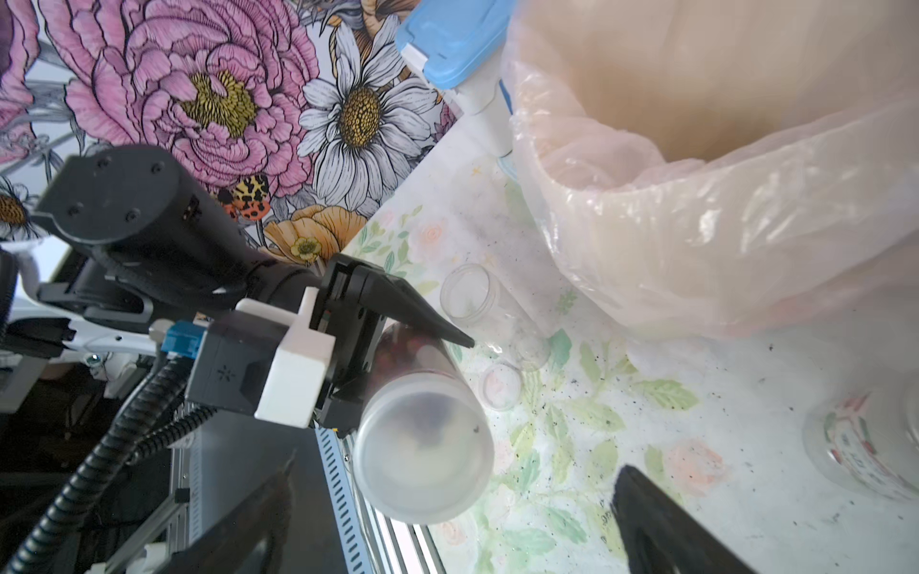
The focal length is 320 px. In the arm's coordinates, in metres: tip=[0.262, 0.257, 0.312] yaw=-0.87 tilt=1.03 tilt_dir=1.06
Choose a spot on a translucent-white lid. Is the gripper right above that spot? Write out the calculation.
Translucent-white lid: at (423, 447)
Going straight down, the gripper lands at: (603, 478)
Error right in the picture ≈ -0.022 m
Error up in the picture ≈ 0.011 m
Picture right, in the arm's axes = (cos(yaw), sin(yaw)) = (cos(-0.87), sin(-0.87)) = (0.645, -0.764)
Picture up, in the arm's axes = (-sin(yaw), cos(yaw)) = (0.764, 0.645)
Move = error right × picture right + error up × picture up = -0.022 × (0.645, -0.764) + 0.011 × (0.764, 0.645) = (-0.006, 0.024) m
Goal = tip + move = (0.262, 0.257) + (-0.006, 0.024) = (0.256, 0.281) m
Distance to move = √((-0.006)² + 0.024²) = 0.025 m
Lined up (within 0.02 m)? 0.025 ≥ 0.02, so no
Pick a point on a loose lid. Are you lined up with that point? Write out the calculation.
Loose lid: at (499, 385)
Going straight down, the gripper lands at: (603, 478)
Error right in the picture ≈ -0.108 m
Error up in the picture ≈ 0.099 m
Picture right, in the arm's axes = (cos(yaw), sin(yaw)) = (cos(-0.87), sin(-0.87)) = (0.645, -0.764)
Picture up, in the arm's axes = (-sin(yaw), cos(yaw)) = (0.764, 0.645)
Move = error right × picture right + error up × picture up = -0.108 × (0.645, -0.764) + 0.099 × (0.764, 0.645) = (0.006, 0.146) m
Goal = tip + move = (0.262, 0.257) + (0.006, 0.146) = (0.268, 0.403) m
Distance to move = √(0.006² + 0.146²) = 0.146 m
Lined up (within 0.02 m)? 0.146 ≥ 0.02, so no
